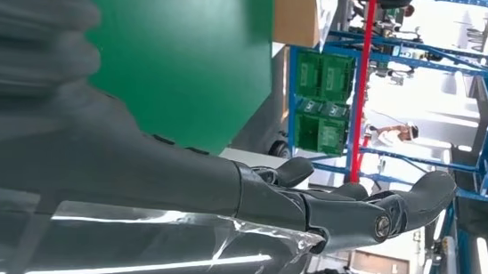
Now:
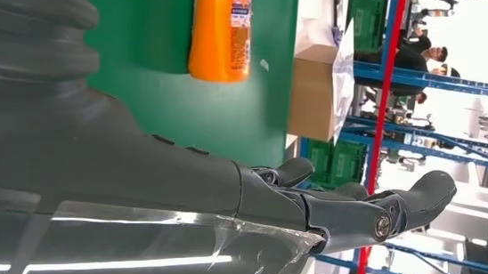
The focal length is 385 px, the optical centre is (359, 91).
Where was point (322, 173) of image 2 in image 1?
[313, 86]
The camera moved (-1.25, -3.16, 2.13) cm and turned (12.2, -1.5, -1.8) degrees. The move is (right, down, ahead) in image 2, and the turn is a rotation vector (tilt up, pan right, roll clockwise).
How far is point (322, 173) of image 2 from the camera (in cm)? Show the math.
Match in image 1: (313, 86)
Lens distortion: small
With the camera's turn undone = (313, 86) rotated by (-12.2, 1.5, 1.8) degrees = (321, 168)
Disparity in y = 168 − 173 = -5 px, too small to triangulate
Estimated depth ≈ 330.9 cm
